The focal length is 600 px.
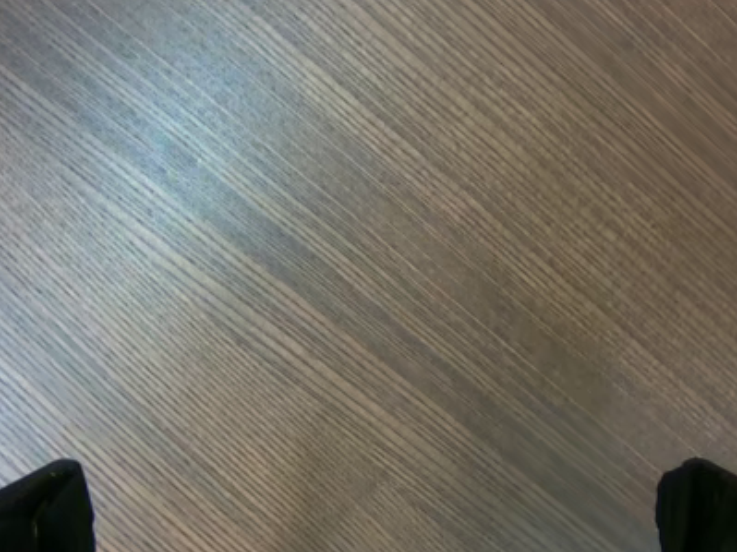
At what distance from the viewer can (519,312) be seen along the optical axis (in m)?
0.226

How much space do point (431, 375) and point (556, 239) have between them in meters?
0.070

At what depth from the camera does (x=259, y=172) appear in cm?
22.1

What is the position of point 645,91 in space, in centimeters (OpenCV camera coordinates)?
(10.7, -7.1, 22.7)

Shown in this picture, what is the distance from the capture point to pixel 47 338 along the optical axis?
0.219 meters

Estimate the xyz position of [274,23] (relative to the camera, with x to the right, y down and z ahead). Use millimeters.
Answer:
(-34, -93, 221)

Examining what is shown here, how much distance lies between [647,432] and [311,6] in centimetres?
20.6

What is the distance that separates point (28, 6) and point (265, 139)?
96 millimetres

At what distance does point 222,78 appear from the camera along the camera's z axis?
0.221 m

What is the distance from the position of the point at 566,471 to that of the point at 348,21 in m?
0.189

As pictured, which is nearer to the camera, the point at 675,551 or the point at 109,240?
the point at 675,551

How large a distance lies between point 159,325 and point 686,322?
0.656 feet

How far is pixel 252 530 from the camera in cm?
22.2

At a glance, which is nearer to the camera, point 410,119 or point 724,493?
point 724,493

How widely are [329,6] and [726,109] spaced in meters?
0.158

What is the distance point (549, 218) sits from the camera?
22.6cm

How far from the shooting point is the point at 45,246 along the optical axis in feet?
0.717

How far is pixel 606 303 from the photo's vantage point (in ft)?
0.746

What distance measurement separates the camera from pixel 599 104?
22.7 cm

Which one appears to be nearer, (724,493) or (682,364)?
(724,493)

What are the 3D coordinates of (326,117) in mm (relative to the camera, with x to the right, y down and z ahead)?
(-15, -59, 222)
